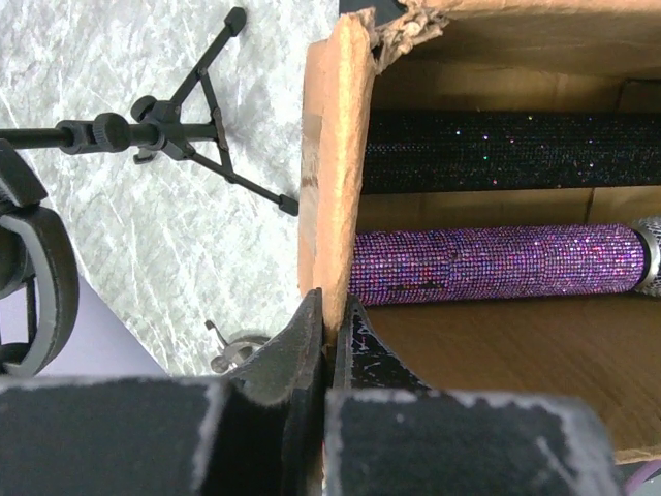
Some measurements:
Estimate, in the real 3D scene, the distance from the spot at pixel <422, 361> to the spot at pixel <89, 244>. I need it in millimeters. Answer: 427
Estimate, in the real 3D scene, the distance from the spot at pixel <634, 30> to the spot at pixel <127, 262>. I need it in millimeters. Answer: 478
Estimate, in the real 3D scene, the distance from the spot at pixel <307, 390> to the spot at pixel <148, 266>. I need it in millimeters. Answer: 442
Range to the spot at pixel <127, 262> in millimeters? Answer: 483
Tell me the distance between the camera and the spot at pixel <89, 244>. I need it in millimeters. Answer: 494
I want to know how far the spot at pixel <634, 30> is from the camera. I need it in millimeters. Answer: 116
please estimate depth for the spot at pixel <623, 330>
I need it in millimeters. Answer: 221
What's the range from the camera to the spot at pixel <422, 361> in millimeters? Answer: 195
